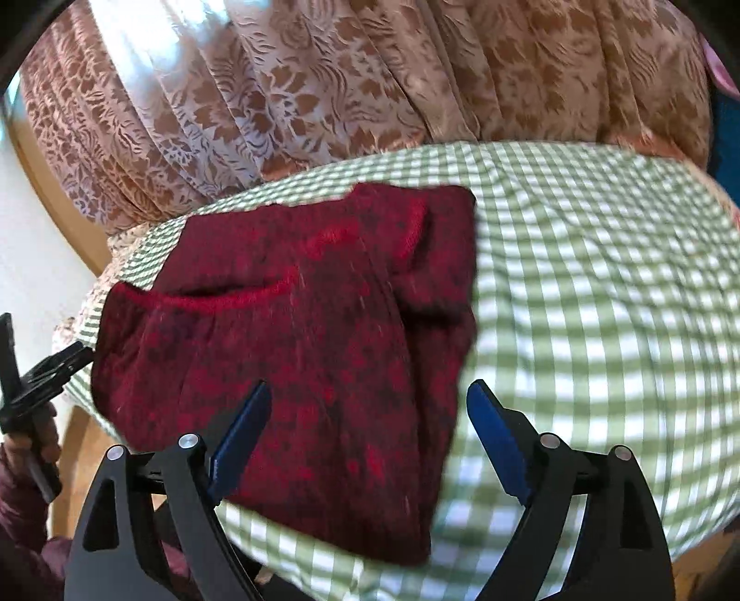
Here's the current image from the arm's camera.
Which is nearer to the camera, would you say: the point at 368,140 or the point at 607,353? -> The point at 607,353.
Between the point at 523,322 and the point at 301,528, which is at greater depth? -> The point at 523,322.
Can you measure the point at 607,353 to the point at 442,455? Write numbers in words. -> Thirteen centimetres.
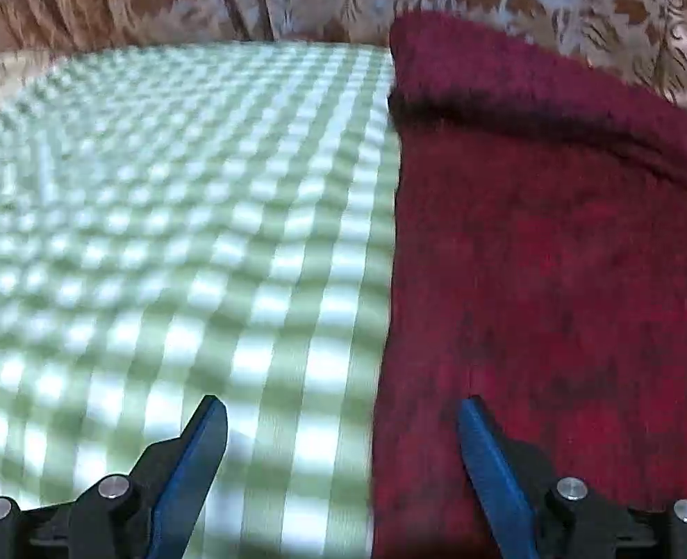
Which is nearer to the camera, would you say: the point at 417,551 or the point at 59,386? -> The point at 417,551.
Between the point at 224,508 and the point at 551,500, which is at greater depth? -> The point at 224,508.
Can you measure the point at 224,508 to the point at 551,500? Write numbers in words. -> Ten centimetres.
